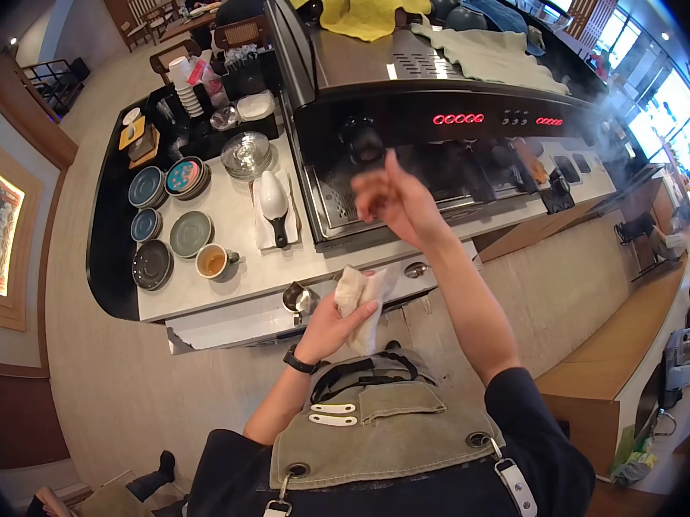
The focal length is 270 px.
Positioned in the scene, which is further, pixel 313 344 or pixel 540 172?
pixel 540 172

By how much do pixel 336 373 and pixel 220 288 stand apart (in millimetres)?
364

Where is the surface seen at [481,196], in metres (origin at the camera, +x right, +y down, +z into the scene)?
(0.326, -0.149, 0.564)

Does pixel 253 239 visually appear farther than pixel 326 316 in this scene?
Yes

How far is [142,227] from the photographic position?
63.8 cm

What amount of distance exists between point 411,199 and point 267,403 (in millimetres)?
382

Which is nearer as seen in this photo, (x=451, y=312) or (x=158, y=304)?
(x=451, y=312)

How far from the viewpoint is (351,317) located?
1.257 ft

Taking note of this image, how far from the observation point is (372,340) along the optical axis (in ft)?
1.41

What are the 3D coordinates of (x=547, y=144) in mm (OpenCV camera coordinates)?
(884, -492, 820)

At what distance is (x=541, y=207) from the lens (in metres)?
0.74

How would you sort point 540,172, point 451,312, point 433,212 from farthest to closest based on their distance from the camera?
point 540,172, point 451,312, point 433,212

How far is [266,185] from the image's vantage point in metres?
0.66

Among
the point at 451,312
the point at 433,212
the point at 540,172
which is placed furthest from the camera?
the point at 540,172

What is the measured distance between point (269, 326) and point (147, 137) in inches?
29.44

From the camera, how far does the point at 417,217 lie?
1.076 feet

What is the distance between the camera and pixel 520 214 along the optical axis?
29.20 inches

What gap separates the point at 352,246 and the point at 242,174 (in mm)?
392

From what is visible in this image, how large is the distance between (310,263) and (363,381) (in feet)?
1.04

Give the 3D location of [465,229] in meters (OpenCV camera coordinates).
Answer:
(0.341, -0.083, 0.697)

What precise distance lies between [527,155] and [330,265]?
0.65 m

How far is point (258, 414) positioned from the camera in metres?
0.37

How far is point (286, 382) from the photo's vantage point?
0.39 m
